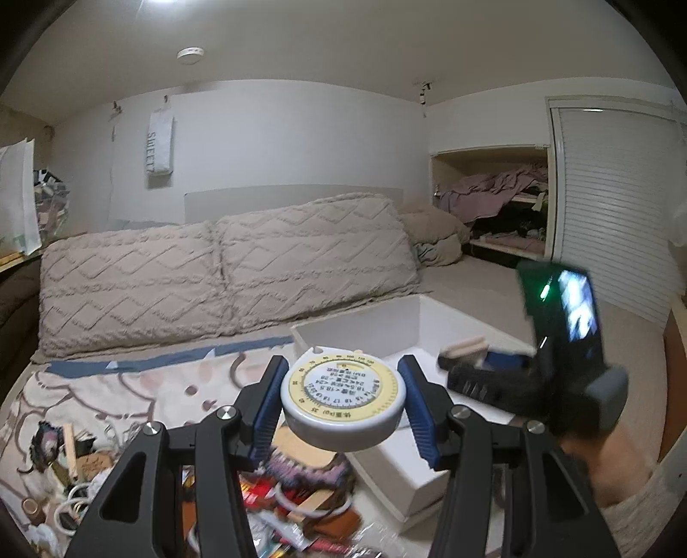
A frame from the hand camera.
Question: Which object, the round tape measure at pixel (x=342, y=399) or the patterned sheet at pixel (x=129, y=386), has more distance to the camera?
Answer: the patterned sheet

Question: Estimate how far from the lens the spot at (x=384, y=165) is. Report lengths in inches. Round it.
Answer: 52 in

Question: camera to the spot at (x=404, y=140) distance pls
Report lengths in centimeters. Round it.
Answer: 132 cm

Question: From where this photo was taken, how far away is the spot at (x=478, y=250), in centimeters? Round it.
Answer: 130 cm

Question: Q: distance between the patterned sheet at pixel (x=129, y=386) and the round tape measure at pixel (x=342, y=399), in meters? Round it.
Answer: 0.51 m

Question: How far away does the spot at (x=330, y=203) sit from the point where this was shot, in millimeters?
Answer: 897 mm

